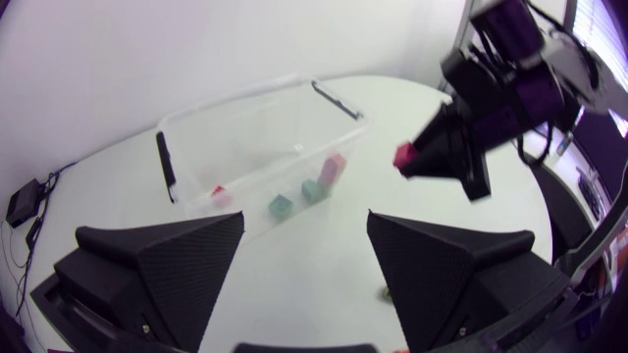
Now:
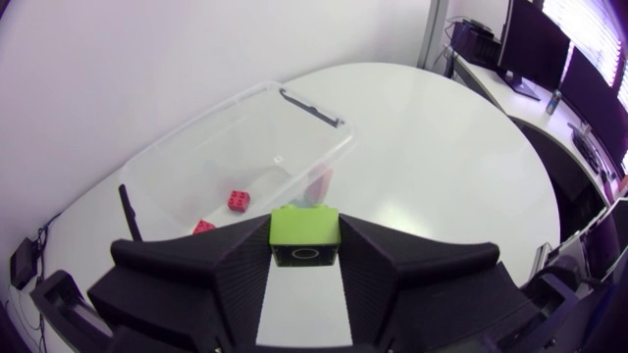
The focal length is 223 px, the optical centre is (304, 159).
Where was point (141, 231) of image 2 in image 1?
[175, 175]
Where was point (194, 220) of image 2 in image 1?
[213, 185]
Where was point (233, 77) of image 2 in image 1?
[267, 69]
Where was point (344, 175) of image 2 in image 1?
[356, 170]
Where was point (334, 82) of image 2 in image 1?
[358, 90]
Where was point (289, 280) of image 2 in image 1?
[291, 252]
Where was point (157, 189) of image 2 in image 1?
[187, 148]
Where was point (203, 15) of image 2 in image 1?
[250, 7]
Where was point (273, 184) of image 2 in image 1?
[290, 167]
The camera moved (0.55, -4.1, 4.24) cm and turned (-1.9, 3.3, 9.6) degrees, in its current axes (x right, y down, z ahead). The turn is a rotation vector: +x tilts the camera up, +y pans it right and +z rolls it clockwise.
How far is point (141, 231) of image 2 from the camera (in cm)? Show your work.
Same point in image 1: (175, 175)
Lens distortion: too large to triangulate
Depth ≈ 17.5 cm
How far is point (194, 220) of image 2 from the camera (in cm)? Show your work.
Same point in image 1: (213, 185)
Lens distortion: too large to triangulate
Depth ≈ 35.7 cm
